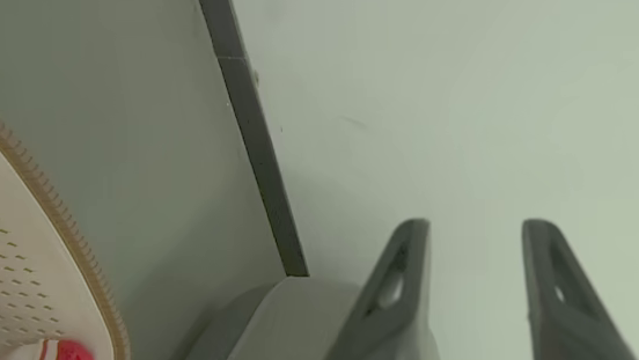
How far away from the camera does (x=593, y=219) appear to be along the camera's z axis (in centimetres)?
75.4

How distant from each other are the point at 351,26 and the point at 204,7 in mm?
209

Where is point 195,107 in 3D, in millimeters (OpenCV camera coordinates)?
(-175, -107, 914)

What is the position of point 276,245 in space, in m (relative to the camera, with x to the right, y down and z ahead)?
(-0.076, 0.125, 1.117)

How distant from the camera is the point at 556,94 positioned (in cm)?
71.5

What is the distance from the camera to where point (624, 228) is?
73.2cm

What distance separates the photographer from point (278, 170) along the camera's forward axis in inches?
37.48

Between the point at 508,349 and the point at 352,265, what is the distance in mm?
316

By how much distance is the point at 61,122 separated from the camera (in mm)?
697

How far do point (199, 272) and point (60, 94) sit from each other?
0.353 metres

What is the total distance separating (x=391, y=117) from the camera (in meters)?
0.832

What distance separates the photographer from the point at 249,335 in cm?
85.5

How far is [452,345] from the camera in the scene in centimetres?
98.5

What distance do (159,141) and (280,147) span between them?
0.564 feet

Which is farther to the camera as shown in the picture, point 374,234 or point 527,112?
point 374,234

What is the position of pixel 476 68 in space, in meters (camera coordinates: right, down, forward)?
(0.210, -0.153, 0.748)

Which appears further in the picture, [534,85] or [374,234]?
[374,234]

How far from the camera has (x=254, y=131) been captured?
92.9 centimetres

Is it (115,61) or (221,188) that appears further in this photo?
(221,188)

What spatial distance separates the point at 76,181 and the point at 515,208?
1.845ft

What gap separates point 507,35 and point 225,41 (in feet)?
1.321
